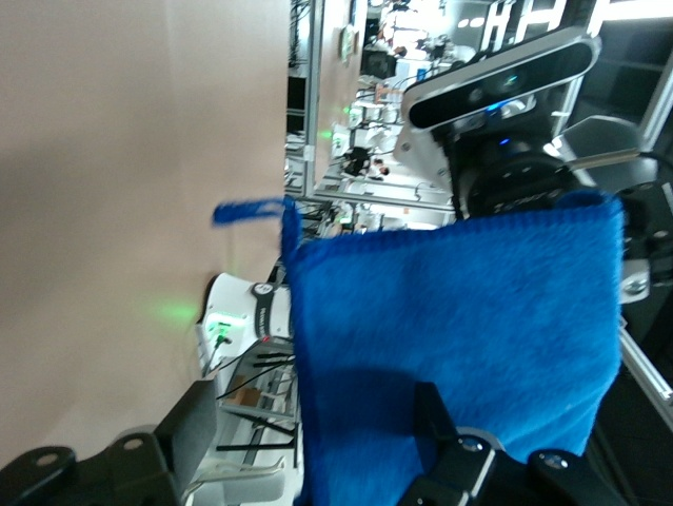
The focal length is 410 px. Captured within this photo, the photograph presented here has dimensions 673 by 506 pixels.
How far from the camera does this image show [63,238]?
1.530 ft

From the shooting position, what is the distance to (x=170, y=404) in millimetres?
795

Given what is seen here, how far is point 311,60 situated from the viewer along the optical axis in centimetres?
198.8

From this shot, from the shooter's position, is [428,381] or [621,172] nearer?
[428,381]

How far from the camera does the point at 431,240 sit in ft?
0.473

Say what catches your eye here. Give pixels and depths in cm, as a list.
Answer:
- towel (463, 306): 14.6 cm
- loop tag (248, 211): 15.4 cm

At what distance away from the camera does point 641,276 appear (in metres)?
0.226

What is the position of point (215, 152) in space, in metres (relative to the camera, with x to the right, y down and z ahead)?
(-0.255, -0.212, 0.864)

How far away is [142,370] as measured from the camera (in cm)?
67.5

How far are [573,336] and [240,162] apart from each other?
3.188ft

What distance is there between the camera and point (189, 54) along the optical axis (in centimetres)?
69.9

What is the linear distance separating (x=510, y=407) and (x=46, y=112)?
0.497m

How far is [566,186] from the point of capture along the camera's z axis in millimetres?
229

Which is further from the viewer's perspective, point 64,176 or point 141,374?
point 141,374

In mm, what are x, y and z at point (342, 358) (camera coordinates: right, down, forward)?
(2, 37, 143)

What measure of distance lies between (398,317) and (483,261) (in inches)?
1.44

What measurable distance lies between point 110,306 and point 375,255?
1.774 feet

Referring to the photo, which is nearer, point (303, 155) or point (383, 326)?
point (383, 326)
